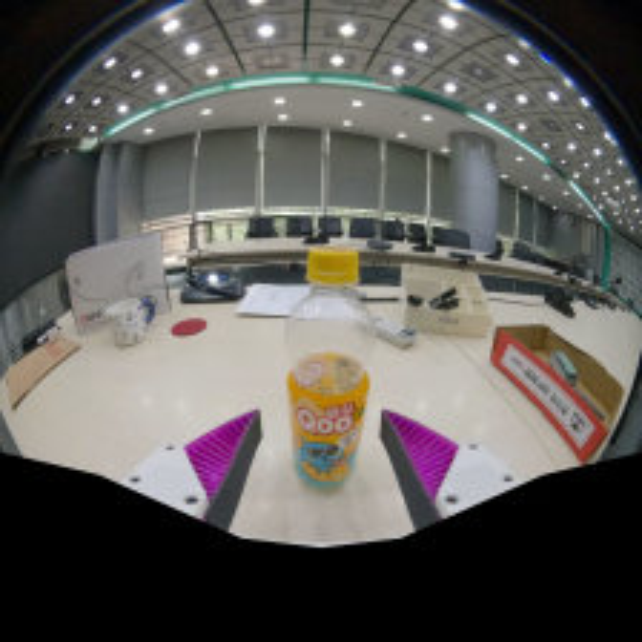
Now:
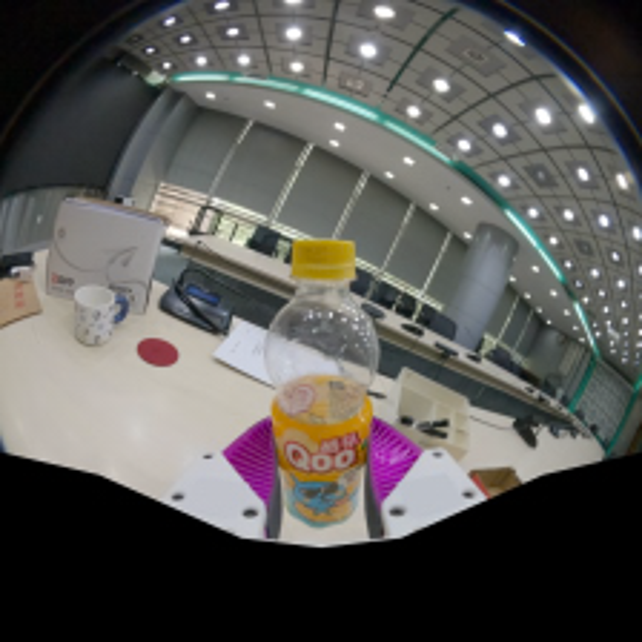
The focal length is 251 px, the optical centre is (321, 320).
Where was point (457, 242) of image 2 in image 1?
[438, 159]
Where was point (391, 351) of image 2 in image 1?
hidden
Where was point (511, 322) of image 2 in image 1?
[521, 217]
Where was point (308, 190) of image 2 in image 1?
[279, 168]
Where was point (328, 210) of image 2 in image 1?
[306, 177]
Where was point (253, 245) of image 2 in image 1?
[251, 235]
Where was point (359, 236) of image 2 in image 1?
[347, 188]
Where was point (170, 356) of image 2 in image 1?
[200, 326]
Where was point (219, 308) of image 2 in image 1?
[231, 281]
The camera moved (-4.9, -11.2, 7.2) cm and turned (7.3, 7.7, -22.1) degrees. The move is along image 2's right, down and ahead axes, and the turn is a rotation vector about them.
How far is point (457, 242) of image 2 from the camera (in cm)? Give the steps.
Match in image 1: (438, 159)
Lens distortion: too large to triangulate
Estimated depth ≈ 594.3 cm
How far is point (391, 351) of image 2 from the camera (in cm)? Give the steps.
Match in image 1: hidden, so can't triangulate
Estimated depth ≈ 218.5 cm
